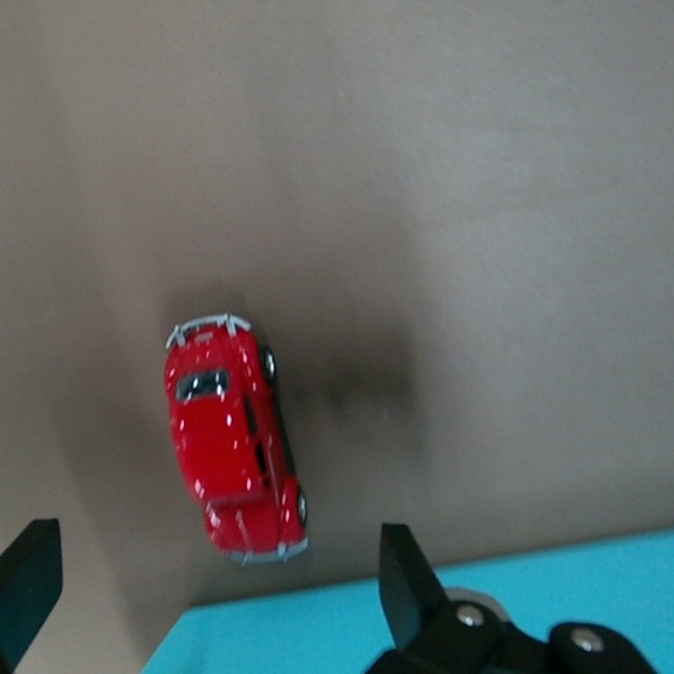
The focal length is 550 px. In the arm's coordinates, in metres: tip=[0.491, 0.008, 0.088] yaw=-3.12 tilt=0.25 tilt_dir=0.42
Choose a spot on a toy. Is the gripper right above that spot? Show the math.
Toy: at (228, 434)
Spot straight below the gripper: (269, 451)
Gap right in the picture ~ -0.015 m
Gap up in the picture ~ 0.010 m
Picture right, in the arm's axes = (cos(yaw), sin(yaw)) = (cos(-3.12), sin(-3.12)) = (-1.000, -0.022)
Picture up, in the arm's axes = (-sin(yaw), cos(yaw)) = (0.022, -1.000)
Move = gap right * picture right + gap up * picture up = -0.015 * (-1.000, -0.022) + 0.010 * (0.022, -1.000) = (0.015, -0.010) m
Goal = tip + move = (0.491, 0.008) + (0.015, -0.010) = (0.506, -0.002) m
Distance to move = sqrt(0.015**2 + (-0.010)**2) = 0.018 m
Lined up (within 0.02 m)? 0.018 < 0.02, so yes
